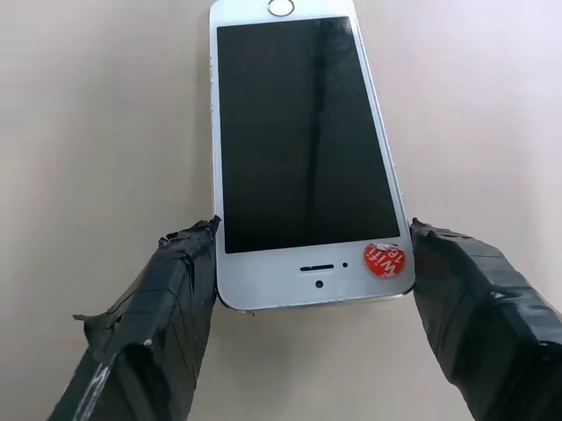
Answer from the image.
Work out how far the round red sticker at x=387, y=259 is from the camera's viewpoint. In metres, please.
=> 0.095 metres.
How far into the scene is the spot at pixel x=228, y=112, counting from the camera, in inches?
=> It's 4.5 inches away.
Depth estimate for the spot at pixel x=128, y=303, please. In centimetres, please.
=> Somewhere near 6.1 centimetres.
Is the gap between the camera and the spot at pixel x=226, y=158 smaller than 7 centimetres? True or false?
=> false
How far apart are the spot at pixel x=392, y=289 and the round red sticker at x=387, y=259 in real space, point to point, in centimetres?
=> ~0.8 centimetres
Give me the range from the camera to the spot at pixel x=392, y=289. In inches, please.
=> The depth is 3.7 inches.
